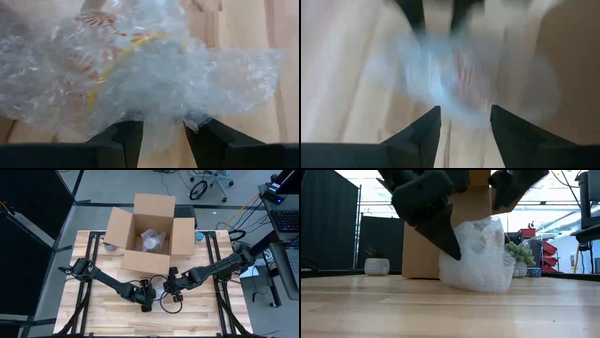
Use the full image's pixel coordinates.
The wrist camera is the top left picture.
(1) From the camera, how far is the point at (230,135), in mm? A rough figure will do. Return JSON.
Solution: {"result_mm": 63}
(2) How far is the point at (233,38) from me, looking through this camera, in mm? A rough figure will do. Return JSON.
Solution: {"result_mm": 174}
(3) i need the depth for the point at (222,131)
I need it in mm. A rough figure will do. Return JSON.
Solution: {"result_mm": 66}
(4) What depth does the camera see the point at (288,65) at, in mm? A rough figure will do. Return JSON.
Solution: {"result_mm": 155}
